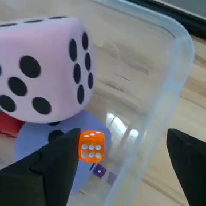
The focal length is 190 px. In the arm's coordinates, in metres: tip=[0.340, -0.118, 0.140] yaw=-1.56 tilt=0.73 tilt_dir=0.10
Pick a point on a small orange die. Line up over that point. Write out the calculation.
Small orange die: pixel (92, 145)
Spot straight below the gripper: (123, 158)
Offset right in the image ≈ -0.018 m
Offset up in the image ≈ -0.008 m, ignoring height (the point only appears above the landing spot because of the viewpoint)
Image right, in the arm's axes = (cos(yaw), sin(yaw)) = (cos(-1.56), sin(-1.56)) = (0.011, -1.000)
Image up, in the arm's axes = (-sin(yaw), cos(yaw)) = (1.000, 0.011)
Move = offset right × image right + offset up × image up = -0.018 × (0.011, -1.000) + (-0.008) × (1.000, 0.011) = (-0.008, 0.018) m
New position = tip + move = (0.340, -0.118) + (-0.008, 0.018) = (0.332, -0.100) m
Length of the move = √((-0.008)² + 0.018²) = 0.01970 m
Lined up before the move (within 0.02 m)? 0.01970 < 0.02, so yes
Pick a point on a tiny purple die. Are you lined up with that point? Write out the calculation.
Tiny purple die: pixel (99, 170)
Spot straight below the gripper: (123, 158)
Offset right in the image ≈ -0.033 m
Offset up in the image ≈ -0.017 m
Image right, in the arm's axes = (cos(yaw), sin(yaw)) = (cos(-1.56), sin(-1.56)) = (0.011, -1.000)
Image up, in the arm's axes = (-sin(yaw), cos(yaw)) = (1.000, 0.011)
Move = offset right × image right + offset up × image up = -0.033 × (0.011, -1.000) + (-0.017) × (1.000, 0.011) = (-0.017, 0.033) m
New position = tip + move = (0.340, -0.118) + (-0.017, 0.033) = (0.323, -0.085) m
Length of the move = √((-0.017)² + 0.033²) = 0.037 m
Lined up (within 0.02 m)? 0.037 ≥ 0.02, so no
